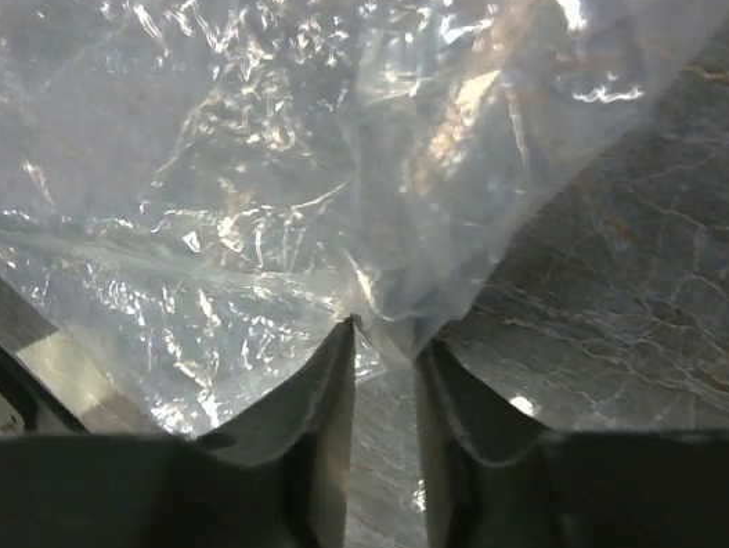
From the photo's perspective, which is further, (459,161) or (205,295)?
(205,295)

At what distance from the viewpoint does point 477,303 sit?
0.451 feet

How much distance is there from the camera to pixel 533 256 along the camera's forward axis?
123 millimetres

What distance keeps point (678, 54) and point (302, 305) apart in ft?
0.38

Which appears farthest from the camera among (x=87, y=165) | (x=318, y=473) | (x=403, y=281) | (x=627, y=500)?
(x=87, y=165)

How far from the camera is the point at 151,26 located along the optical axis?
0.503 ft

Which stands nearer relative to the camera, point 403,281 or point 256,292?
point 403,281

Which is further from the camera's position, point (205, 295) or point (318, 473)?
point (205, 295)

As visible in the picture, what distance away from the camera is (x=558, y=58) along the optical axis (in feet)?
0.33

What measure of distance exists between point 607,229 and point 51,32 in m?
0.18

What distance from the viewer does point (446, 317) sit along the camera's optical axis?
142 mm

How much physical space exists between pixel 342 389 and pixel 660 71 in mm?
92

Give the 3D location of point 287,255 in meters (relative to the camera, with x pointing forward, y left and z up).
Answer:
(0.160, 0.023, 0.006)

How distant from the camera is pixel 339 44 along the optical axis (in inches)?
4.86

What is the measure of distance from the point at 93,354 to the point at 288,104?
7.24 inches

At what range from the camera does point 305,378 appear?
0.342 feet

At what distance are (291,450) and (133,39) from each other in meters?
0.14

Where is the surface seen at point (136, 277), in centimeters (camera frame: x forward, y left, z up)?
(20.8, 8.6, -0.1)

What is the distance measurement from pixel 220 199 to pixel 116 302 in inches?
3.43

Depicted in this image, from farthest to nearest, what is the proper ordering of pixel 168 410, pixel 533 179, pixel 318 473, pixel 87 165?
pixel 168 410, pixel 87 165, pixel 533 179, pixel 318 473

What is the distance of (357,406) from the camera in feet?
0.59

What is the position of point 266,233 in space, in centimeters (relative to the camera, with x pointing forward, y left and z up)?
(16.1, 2.9, 1.2)

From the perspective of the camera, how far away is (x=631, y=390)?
0.407ft
